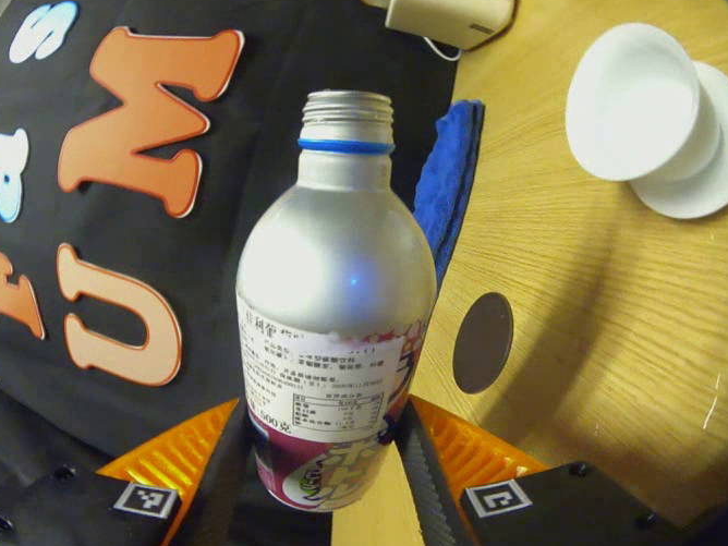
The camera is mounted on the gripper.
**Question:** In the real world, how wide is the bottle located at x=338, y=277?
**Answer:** approx. 5.4 cm

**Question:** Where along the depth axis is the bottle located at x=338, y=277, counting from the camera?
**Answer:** approx. 8.2 cm

